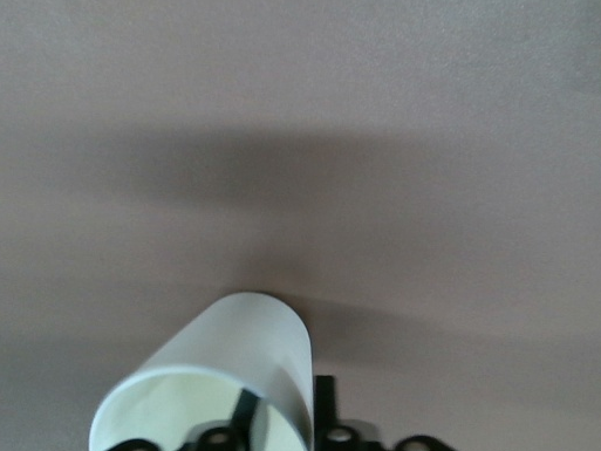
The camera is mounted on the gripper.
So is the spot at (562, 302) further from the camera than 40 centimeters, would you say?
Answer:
No
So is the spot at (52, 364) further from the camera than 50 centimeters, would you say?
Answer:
No
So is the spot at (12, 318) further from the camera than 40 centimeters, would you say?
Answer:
No
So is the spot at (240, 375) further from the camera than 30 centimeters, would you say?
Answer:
No
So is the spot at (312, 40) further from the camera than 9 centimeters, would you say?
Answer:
Yes
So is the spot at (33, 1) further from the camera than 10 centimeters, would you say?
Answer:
Yes
